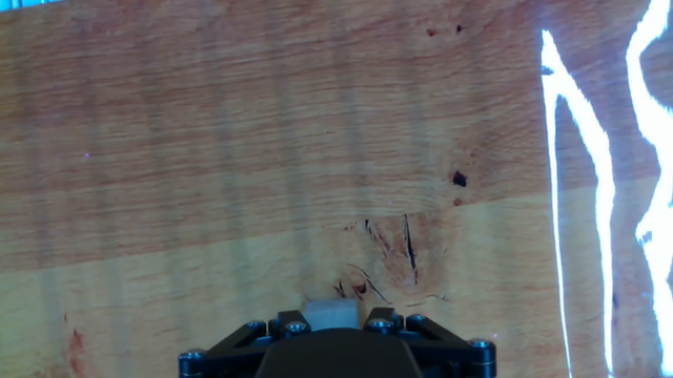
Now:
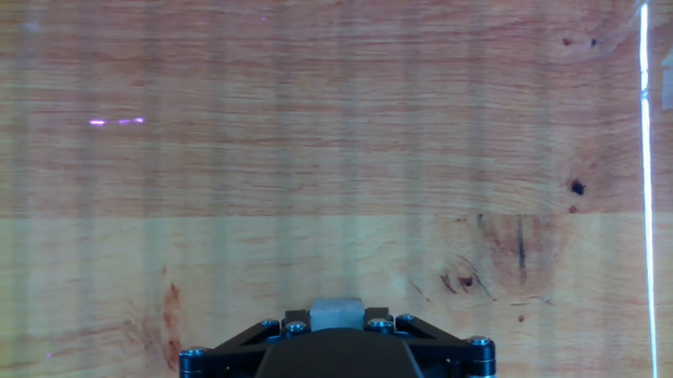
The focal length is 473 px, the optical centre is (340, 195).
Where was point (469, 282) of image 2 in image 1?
[363, 290]
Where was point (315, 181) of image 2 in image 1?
[200, 209]
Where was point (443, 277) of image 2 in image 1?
[337, 288]
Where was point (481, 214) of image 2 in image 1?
[367, 220]
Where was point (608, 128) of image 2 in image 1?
[484, 115]
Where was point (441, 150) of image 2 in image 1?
[319, 161]
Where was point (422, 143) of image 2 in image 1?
[300, 156]
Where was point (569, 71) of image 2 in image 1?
[437, 63]
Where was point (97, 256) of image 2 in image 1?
[2, 311]
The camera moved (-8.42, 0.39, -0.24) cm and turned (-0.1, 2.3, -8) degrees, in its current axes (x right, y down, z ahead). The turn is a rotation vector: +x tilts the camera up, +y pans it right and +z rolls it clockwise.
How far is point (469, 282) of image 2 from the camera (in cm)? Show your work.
Same point in image 1: (363, 290)
Lens distortion: small
Without the rotation = (363, 290) rotated by (0.1, -2.3, 8) degrees = (331, 290)
Shift in x = 331 - 469 = -138 px
Pixels from centre = 331 - 340 = -9 px
Depth = (focal length · move right - pixels from centre · move ahead) / shift = (473 · (-8.42) - (-9) · (-0.24)) / (-138) = (-3982.66 - 2.16) / (-138) = -3984.82 / (-138) = 28.9 cm
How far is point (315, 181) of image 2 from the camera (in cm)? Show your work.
Same point in image 1: (200, 209)
Lens distortion: small
Without the rotation = (200, 209) rotated by (0.1, -2.3, 8) degrees = (179, 187)
Shift in x = 179 - 315 = -136 px
Pixels from centre = 179 - 340 = -161 px
Depth = (focal length · move right - pixels from centre · move ahead) / shift = (473 · (-8.42) - (-161) · (-0.24)) / (-136) = (-3982.66 - 38.64) / (-136) = -4021.3 / (-136) = 29.6 cm
